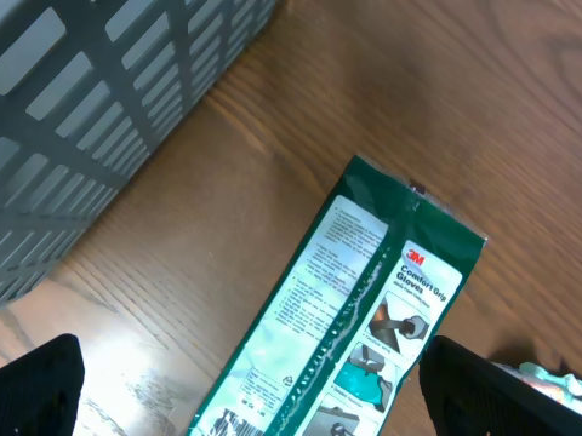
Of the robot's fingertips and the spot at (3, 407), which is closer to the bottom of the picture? the spot at (3, 407)
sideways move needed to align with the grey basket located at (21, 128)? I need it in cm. 7.1 cm to the left
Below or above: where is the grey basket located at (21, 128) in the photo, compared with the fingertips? above
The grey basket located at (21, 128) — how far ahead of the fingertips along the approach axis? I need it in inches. 2.1 in
